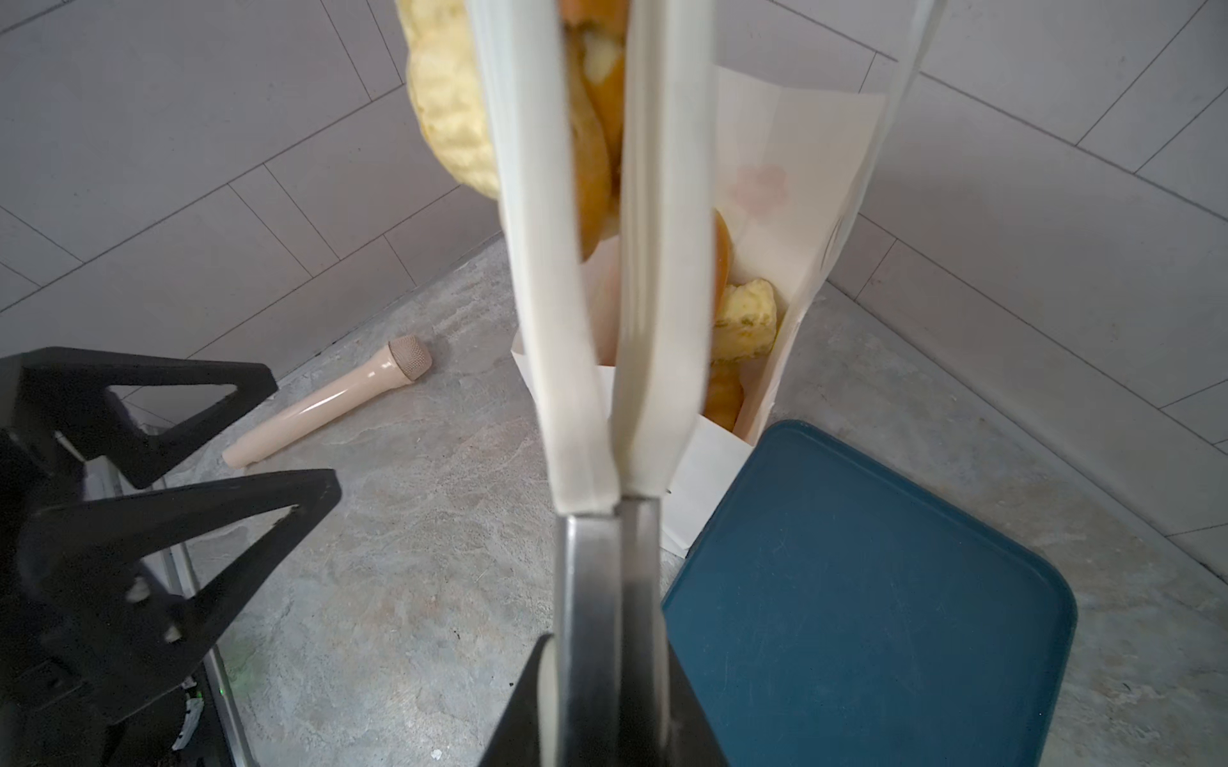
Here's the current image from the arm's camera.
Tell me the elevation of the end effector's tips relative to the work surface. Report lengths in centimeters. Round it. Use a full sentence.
The tool tip's height over the work surface is 32 centimetres.

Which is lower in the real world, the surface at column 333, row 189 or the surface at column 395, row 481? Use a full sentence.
The one that's lower is the surface at column 395, row 481.

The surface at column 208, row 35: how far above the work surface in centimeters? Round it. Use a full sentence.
The surface at column 208, row 35 is 25 centimetres above the work surface.

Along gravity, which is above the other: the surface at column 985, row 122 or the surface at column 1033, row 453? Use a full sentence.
Of the surface at column 985, row 122 and the surface at column 1033, row 453, the surface at column 985, row 122 is higher.

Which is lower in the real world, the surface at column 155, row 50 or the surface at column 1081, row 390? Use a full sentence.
Of the surface at column 155, row 50 and the surface at column 1081, row 390, the surface at column 1081, row 390 is lower.

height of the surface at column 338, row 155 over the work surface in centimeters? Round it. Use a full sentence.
The surface at column 338, row 155 is 13 centimetres above the work surface.

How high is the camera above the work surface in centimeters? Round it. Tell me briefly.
The camera is 42 centimetres above the work surface.

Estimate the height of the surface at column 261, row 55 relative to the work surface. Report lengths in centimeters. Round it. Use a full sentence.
Relative to the work surface, the height of the surface at column 261, row 55 is 23 centimetres.

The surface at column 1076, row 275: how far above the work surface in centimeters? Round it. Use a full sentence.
Measured up from the work surface, the surface at column 1076, row 275 is at 12 centimetres.

